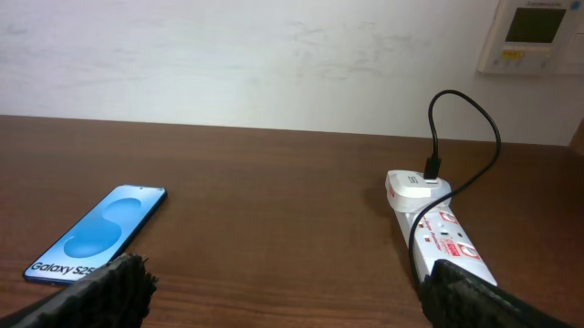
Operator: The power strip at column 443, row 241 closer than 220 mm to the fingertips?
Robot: no
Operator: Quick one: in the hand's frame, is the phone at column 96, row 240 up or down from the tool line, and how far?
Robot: down by 139 mm
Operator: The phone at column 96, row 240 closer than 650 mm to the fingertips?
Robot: yes
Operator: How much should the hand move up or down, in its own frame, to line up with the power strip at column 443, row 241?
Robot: down by 136 mm
